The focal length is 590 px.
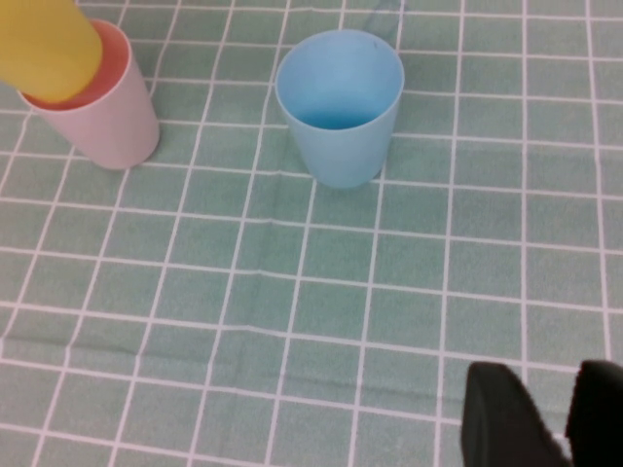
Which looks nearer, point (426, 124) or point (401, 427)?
point (401, 427)

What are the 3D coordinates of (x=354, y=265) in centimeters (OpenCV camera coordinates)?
(3.5, 1.7, 39.9)

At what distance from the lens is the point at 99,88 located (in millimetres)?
374

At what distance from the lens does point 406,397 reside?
1.185 feet

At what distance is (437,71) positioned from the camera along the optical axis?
1.513 feet

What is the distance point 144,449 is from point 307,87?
25.4cm

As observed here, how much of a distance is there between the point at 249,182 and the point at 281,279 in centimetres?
8.2

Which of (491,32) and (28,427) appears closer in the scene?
(28,427)

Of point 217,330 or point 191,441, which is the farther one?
point 217,330

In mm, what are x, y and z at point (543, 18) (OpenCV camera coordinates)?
(191, -177, 473)

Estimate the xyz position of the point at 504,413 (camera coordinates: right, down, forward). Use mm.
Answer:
(31, 26, 91)

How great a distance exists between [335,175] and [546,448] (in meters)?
0.33

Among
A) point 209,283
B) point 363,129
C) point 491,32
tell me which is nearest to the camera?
point 363,129

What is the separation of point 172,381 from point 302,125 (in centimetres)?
18.3

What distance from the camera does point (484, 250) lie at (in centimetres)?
39.6

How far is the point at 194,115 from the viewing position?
46.4cm

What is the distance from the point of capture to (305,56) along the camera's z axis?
37.8 centimetres

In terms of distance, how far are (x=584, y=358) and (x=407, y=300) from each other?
111 millimetres

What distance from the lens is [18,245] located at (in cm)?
43.3

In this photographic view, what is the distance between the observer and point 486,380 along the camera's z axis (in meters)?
0.10

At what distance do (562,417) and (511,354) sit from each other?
0.147 ft

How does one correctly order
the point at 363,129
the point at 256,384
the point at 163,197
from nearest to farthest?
the point at 363,129 < the point at 256,384 < the point at 163,197

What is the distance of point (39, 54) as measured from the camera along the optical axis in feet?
1.06
